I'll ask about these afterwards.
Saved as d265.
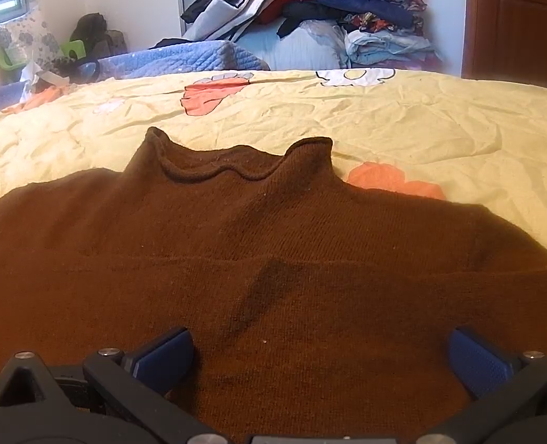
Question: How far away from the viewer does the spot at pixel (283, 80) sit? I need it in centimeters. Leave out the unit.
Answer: 49.9

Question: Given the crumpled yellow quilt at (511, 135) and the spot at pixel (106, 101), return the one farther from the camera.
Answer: spot at pixel (106, 101)

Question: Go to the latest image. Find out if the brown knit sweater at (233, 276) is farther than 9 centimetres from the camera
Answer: Yes.

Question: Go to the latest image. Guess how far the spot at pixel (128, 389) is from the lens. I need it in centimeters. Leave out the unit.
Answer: 7.3

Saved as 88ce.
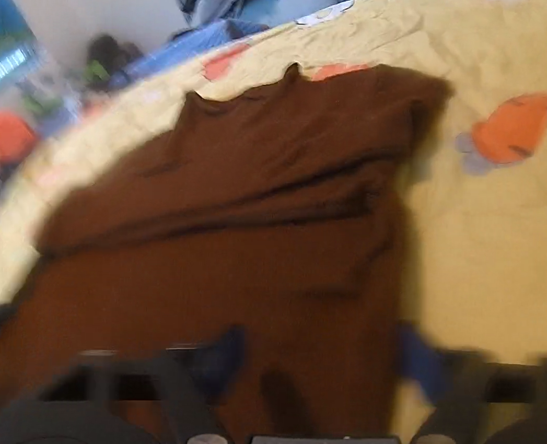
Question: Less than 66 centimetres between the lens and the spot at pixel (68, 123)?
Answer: No.

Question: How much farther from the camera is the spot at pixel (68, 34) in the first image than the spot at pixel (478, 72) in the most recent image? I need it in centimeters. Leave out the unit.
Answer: 208.5

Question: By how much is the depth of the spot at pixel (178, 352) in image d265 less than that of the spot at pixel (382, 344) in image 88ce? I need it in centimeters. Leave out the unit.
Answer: 3.0

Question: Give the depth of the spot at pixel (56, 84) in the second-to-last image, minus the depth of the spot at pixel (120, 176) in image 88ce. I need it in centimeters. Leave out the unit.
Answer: 33.7

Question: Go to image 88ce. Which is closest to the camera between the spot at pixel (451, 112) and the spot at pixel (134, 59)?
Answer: spot at pixel (451, 112)

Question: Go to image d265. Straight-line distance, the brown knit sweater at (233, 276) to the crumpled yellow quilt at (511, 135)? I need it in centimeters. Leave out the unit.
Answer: 27.6

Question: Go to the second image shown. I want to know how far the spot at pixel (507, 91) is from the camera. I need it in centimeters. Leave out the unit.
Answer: 23.1

